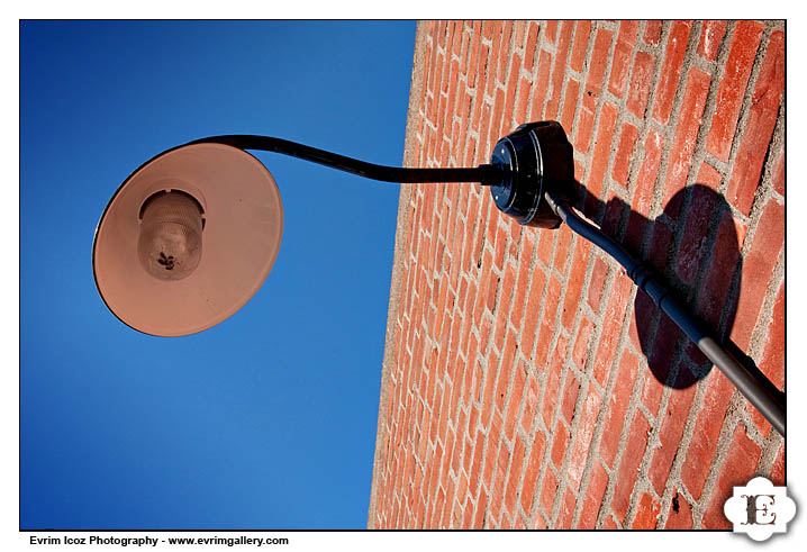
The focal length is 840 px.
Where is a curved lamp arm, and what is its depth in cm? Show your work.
Pixel: (357, 165)
Edge pixels: (189, 143), (497, 181)
Size in the image = sqrt((497 - 189)^2 + (181 - 143)^2) = 310 px
Actual size ≈ 47.2 cm
Depth = focal length * actual size / size in the image = 840 * 47.2 / 310 = 127.9 cm
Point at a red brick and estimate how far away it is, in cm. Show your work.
Pixel: (758, 126)
Edge pixels: (740, 209), (780, 32)
Size in the image = sqrt((780 - 740)^2 + (209 - 32)^2) = 181 px
Actual size ≈ 20.7 cm
Depth = focal length * actual size / size in the image = 840 * 20.7 / 181 = 96.1 cm
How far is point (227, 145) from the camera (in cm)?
114.4
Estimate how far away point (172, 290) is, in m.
1.199
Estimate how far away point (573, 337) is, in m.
1.332
